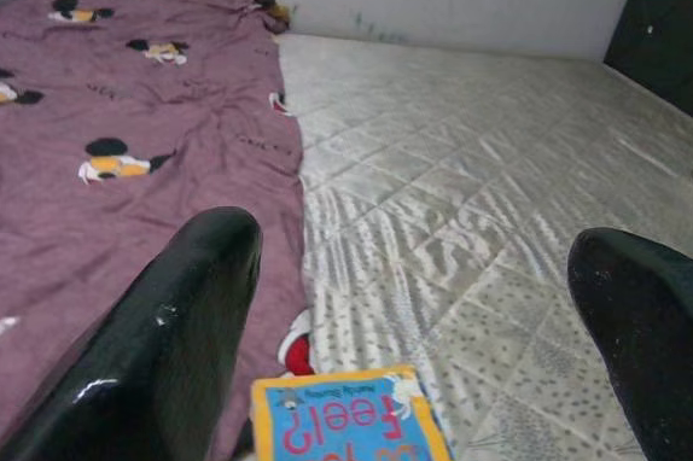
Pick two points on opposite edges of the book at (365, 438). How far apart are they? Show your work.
True size ≈ 15.8 cm
Edge pixels: (259, 445), (442, 434)
Size in pixels = √((442 − 259)² + (445 − 434)²) = 183 px
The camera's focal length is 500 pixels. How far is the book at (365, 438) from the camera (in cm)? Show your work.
Depth = focal length × true size / size in pixels = 500 × 15.8 / 183 = 43.2 cm
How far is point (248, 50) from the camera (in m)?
1.127
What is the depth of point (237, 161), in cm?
74.0
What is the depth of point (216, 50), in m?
1.091
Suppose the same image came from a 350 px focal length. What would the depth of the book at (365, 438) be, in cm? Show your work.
Depth = focal length × true size / size in pixels = 350 × 15.8 / 183 = 30.2 cm
